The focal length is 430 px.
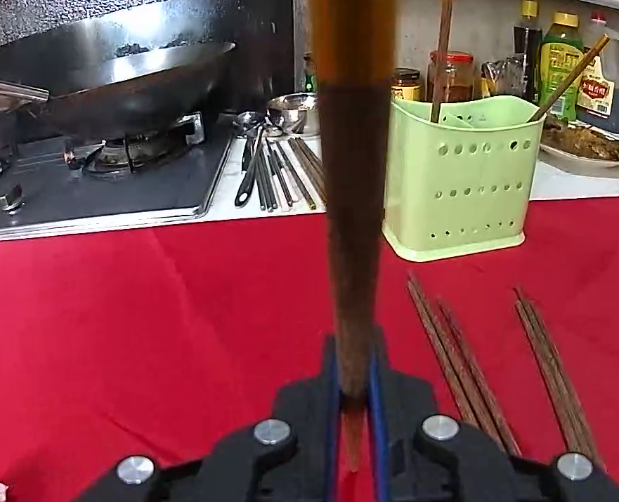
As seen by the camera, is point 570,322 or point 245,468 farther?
point 570,322

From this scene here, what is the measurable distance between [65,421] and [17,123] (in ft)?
2.79

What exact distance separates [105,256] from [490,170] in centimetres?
38.8

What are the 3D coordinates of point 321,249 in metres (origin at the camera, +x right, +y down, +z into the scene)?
(0.011, -0.001, 0.415)

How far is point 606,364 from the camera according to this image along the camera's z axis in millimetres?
260

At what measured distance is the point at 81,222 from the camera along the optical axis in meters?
0.49

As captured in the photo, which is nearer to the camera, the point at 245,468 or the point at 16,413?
the point at 245,468

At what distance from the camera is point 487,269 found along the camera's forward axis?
1.225ft

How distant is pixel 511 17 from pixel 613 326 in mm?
722

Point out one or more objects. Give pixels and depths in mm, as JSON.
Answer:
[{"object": "wok", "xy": [138, 93], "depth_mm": 492}, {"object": "red tablecloth", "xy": [138, 318], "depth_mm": 342}, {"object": "dark wooden chopstick", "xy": [350, 162], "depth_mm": 46}, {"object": "green perforated utensil holder", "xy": [457, 185], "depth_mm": 355}]

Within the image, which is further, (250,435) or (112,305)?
(112,305)

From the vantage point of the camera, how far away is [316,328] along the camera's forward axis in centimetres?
32.6

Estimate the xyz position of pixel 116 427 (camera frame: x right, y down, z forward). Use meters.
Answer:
(-0.130, 0.117, 0.251)

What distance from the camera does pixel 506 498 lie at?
0.06 m

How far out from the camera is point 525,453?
8.48 inches

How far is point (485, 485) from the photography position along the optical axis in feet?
0.19

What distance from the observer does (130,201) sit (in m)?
0.52

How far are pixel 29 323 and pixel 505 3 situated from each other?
3.114 feet
